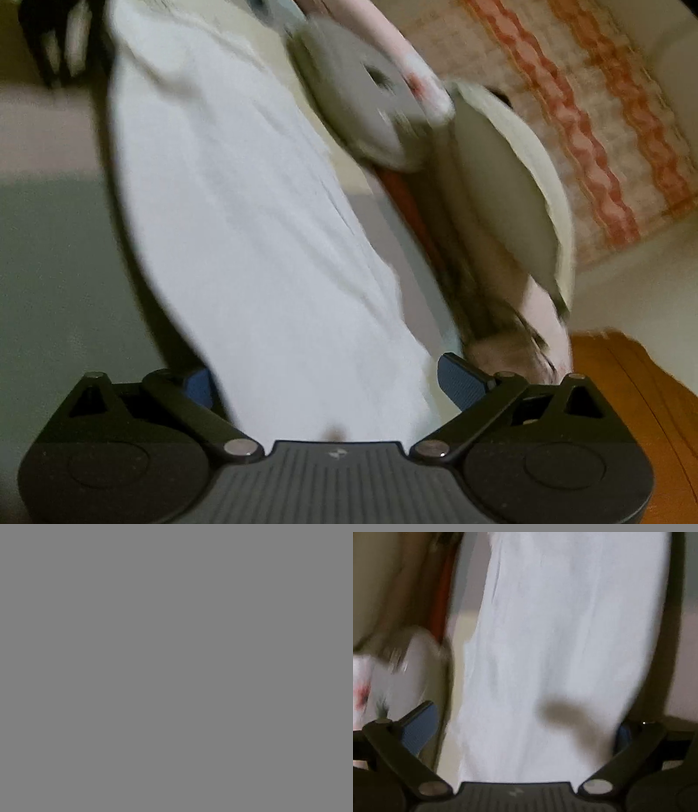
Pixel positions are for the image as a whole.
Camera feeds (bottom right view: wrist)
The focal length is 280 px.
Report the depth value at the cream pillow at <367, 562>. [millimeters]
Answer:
Approx. 442 mm
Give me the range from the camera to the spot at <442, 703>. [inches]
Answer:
Approx. 16.1 in
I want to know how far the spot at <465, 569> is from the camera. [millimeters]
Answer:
Approx. 453 mm
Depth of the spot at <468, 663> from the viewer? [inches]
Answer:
Approx. 13.1 in
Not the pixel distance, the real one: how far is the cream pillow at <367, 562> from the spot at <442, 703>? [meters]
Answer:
Approx. 0.306 m
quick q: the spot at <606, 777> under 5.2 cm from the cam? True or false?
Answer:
False
